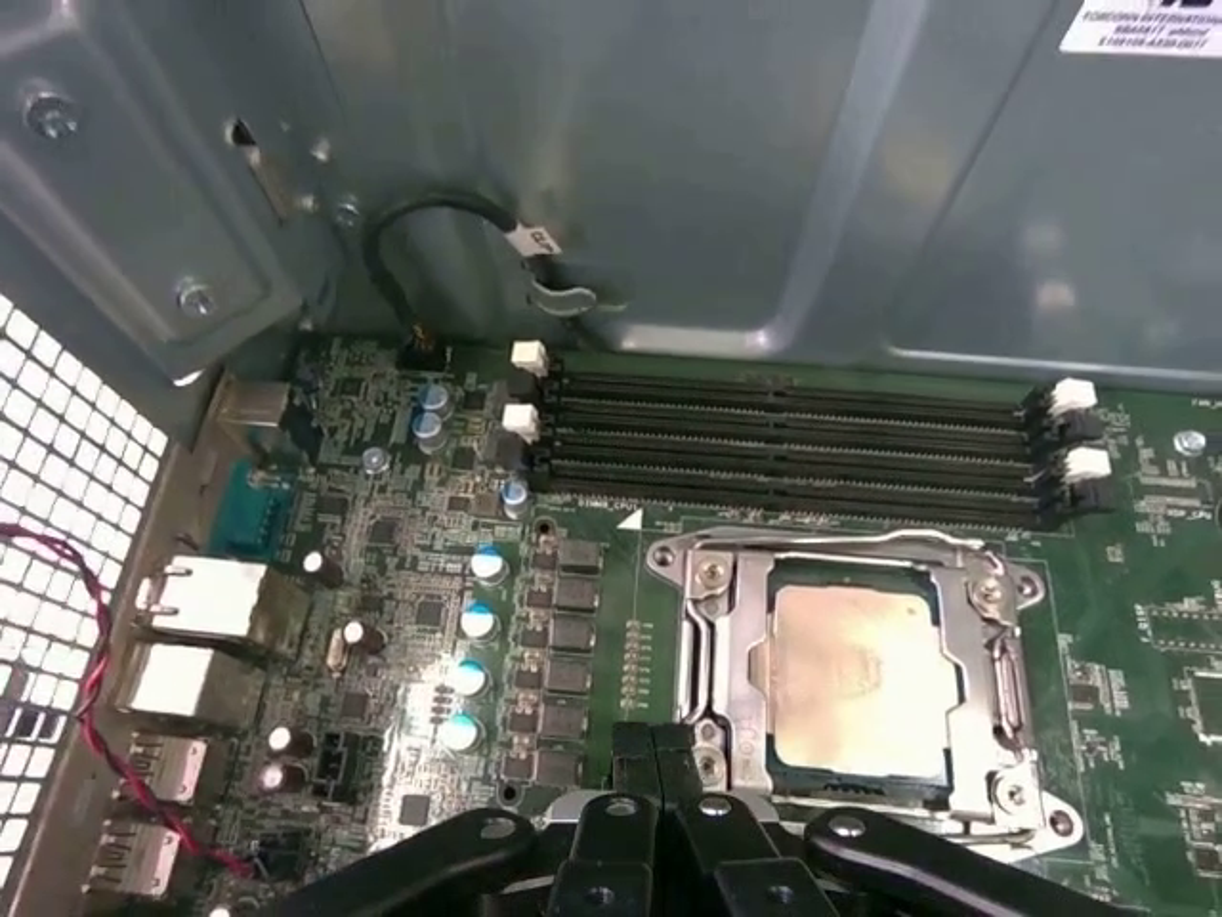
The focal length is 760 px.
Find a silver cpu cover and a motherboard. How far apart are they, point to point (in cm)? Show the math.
Silver cpu cover: at (837, 688), depth: about 17.7 cm
Motherboard: at (493, 619), depth: about 18.5 cm
Offset in the image plane: about 8.3 cm
Depth offset = 18.5 - 17.7 = 0.8 cm
Total distance = sqrt(offset in the image plane^2 + depth offset^2) = sqrt(8.3^2 + 0.8^2) = 8.3 cm
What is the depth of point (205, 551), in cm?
18.7
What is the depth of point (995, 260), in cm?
18.0
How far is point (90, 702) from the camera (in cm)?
15.2
